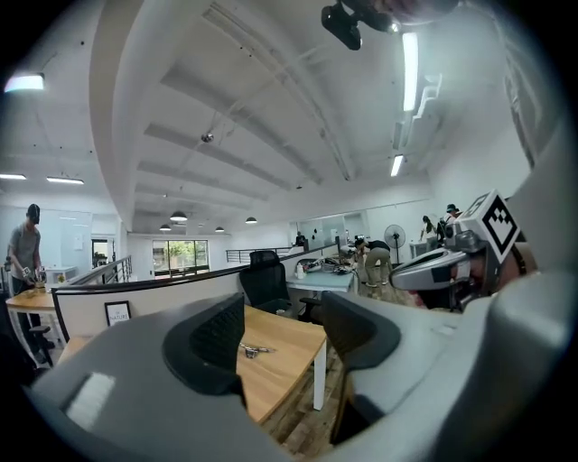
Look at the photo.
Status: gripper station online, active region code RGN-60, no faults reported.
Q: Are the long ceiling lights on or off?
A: The long ceiling lights are on.
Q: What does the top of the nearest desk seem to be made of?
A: Light-coloured wood
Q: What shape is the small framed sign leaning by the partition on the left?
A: The framed sign is rectangular.
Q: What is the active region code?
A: The active region code is RGN-60.
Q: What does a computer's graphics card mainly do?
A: A graphics card mainly produces the images shown on the screen.
Q: How far off is the spot at <254, 350> from whoever took this picture? Round it.
A: 0.5 m.
Q: how far the point at <204, 290> from the spot at <254, 350>
Round it.
A: 0.6 m.
Q: Let me know the depth of the point at <399, 176>. Round it.
A: 3.9 m.
